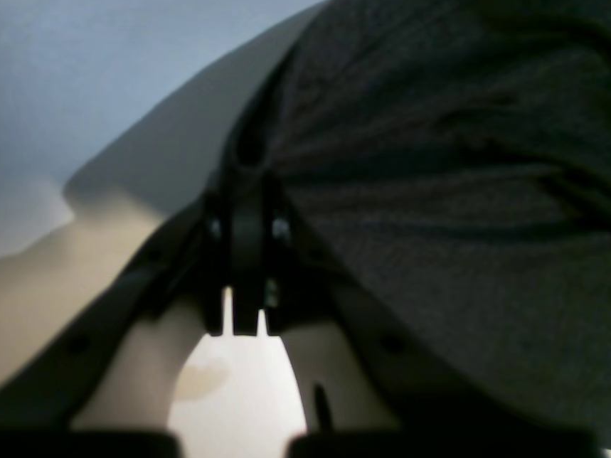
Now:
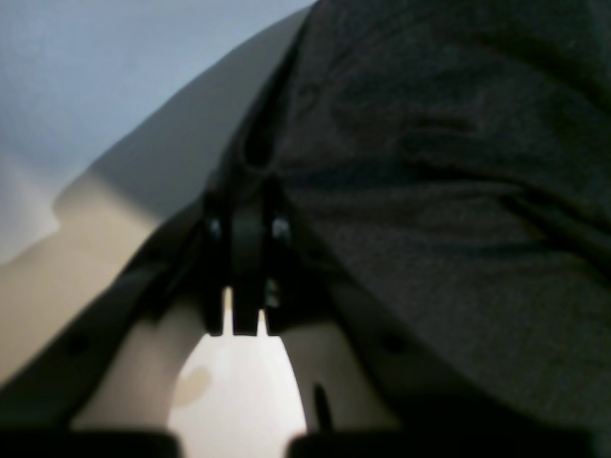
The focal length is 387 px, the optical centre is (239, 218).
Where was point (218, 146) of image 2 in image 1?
[227, 116]
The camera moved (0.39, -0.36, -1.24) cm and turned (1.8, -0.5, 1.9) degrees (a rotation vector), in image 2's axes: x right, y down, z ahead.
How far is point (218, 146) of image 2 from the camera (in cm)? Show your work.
Same point in image 1: (227, 116)
Lens distortion: small
With the camera's turn undone = (227, 116) rotated by (-1.8, 0.5, -1.9) degrees = (227, 129)
Disparity in y = 129 - 146 = -17 px
Pixels from centre = 129 - 218 = -89 px
Depth = (focal length * move down - pixels from centre * move ahead) / disparity = (387 * (-0.36) - (-89) * (-1.24)) / (-17) = (-139.32 - 110.36) / (-17) = -249.68 / (-17) = 14.7 cm
